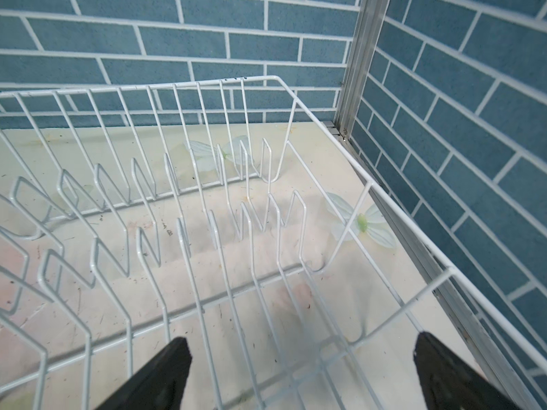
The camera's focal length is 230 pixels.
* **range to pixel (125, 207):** 30 cm
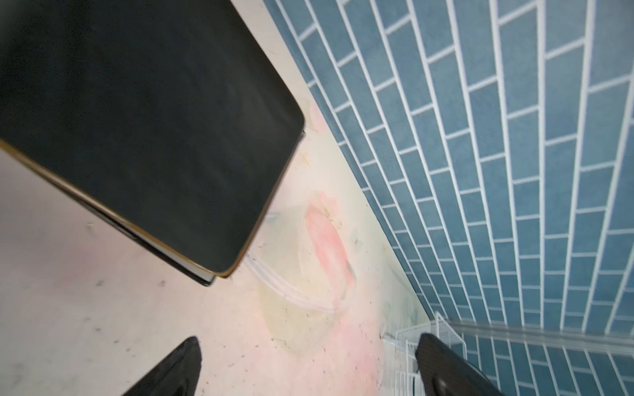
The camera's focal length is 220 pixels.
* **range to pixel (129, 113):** 14 cm
